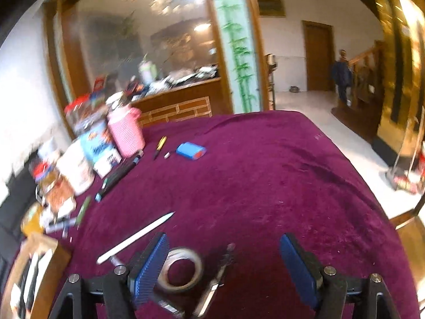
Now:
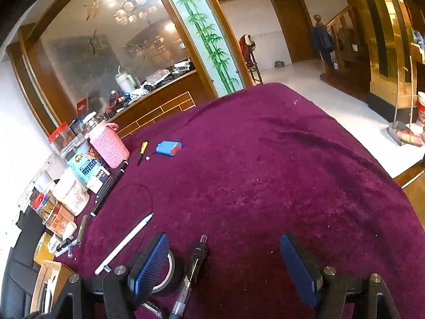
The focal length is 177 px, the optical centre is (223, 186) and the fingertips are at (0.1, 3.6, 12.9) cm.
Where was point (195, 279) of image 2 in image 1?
[221, 283]
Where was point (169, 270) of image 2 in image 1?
[196, 271]
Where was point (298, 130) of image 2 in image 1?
[319, 165]
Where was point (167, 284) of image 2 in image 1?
[193, 285]
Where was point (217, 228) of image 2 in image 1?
[244, 239]
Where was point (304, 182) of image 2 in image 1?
[321, 212]
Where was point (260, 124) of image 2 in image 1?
[285, 150]
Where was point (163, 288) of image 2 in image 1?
[188, 289]
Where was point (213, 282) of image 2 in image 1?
[234, 288]
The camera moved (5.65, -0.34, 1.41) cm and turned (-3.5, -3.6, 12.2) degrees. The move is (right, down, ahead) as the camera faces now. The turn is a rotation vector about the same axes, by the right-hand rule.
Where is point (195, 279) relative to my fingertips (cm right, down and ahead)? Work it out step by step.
In image 1: (221, 283)
Lens distortion: too large to triangulate
Depth by eye ≈ 15.7 cm
Right of the camera ≈ -2.9 cm
Down from the camera ≈ 9.2 cm
Offset = (right, down, depth) − fingertips = (-2.9, 9.2, 15.7) − (0.1, 3.6, 12.9) = (-3.0, 5.6, 2.8) cm
Between the fingers? no
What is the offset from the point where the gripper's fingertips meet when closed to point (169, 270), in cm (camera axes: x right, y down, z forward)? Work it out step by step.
In image 1: (196, 271)
Lens distortion: too large to triangulate
Depth by eye ≈ 16.0 cm
Right of the camera ≈ -5.5 cm
Down from the camera ≈ 8.5 cm
Offset = (right, down, depth) − fingertips = (-5.5, 8.5, 16.0) − (0.1, 3.6, 12.9) = (-5.6, 4.9, 3.1) cm
Between the fingers? no
